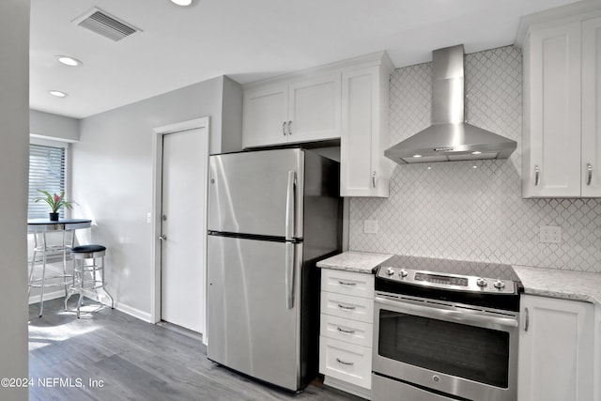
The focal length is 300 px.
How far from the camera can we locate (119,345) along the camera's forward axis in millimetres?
2875

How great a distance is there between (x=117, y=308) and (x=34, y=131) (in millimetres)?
2634

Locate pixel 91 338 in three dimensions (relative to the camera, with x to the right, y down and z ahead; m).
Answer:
(-2.09, 1.38, 3.01)

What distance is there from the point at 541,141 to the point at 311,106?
5.62 feet

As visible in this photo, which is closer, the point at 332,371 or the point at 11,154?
the point at 11,154

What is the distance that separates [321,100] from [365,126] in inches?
19.1

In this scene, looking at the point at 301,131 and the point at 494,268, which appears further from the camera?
the point at 301,131

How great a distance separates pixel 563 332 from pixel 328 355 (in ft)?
4.68

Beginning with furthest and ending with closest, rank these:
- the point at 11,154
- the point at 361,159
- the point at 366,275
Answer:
1. the point at 361,159
2. the point at 366,275
3. the point at 11,154

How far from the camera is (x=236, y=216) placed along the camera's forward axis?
2.42 m

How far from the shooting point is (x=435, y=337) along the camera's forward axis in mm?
1886

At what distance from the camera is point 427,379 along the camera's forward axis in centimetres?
187

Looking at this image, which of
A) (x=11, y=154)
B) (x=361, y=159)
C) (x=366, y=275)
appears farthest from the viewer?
(x=361, y=159)

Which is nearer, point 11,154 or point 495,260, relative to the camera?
point 11,154

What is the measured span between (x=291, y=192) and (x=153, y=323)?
2.46m

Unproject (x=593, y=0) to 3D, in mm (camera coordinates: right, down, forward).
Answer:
(1710, -1166, 1751)

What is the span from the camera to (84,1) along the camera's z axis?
1828 millimetres

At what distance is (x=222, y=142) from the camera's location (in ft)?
9.34

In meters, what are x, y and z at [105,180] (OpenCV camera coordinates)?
(-2.62, -0.26, 4.04)

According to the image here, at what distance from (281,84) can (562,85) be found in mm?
2116

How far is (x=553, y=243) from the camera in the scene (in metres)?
2.13

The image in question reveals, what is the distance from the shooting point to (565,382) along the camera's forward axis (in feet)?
5.19

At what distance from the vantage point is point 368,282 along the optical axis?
2.10 m
